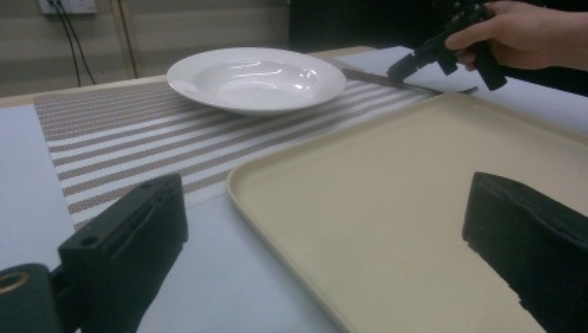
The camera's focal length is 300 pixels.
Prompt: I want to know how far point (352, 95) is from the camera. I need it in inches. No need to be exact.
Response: Approximately 17 in

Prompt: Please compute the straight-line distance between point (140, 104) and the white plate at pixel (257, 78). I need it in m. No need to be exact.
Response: Approximately 0.16 m

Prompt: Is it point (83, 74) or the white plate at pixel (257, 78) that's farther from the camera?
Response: Point (83, 74)

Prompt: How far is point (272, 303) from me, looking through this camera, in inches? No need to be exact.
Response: Approximately 7 in

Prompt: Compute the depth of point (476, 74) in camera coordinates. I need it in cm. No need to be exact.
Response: Approximately 55 cm

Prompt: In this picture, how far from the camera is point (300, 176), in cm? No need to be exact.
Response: Approximately 26 cm

